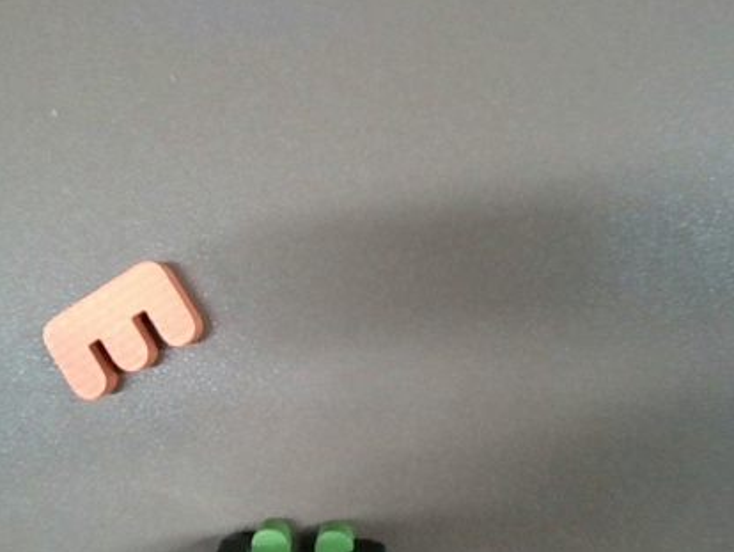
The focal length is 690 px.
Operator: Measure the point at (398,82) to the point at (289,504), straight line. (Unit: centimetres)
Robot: ~9.9cm
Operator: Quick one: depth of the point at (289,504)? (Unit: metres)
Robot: ~0.154m
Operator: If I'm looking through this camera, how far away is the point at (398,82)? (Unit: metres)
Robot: ~0.158m
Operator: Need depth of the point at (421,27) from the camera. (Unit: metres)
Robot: ~0.159m
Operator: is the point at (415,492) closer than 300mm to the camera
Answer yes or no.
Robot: yes
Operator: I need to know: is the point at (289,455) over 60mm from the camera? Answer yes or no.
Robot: yes
